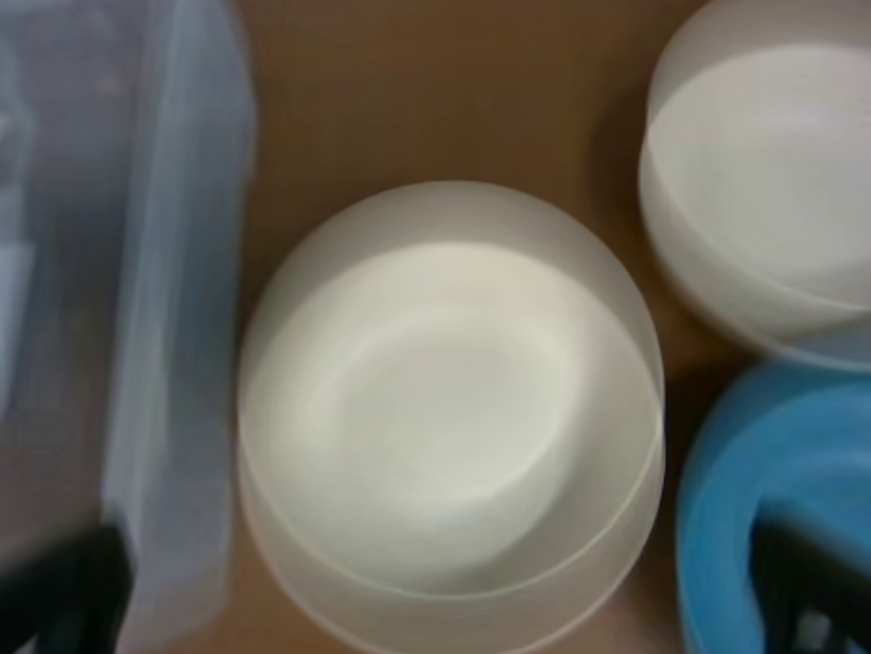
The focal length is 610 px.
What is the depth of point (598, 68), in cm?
41.4
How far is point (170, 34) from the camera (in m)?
0.415
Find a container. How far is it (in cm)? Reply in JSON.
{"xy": [451, 368], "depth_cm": 34.6}
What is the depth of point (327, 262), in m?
0.377
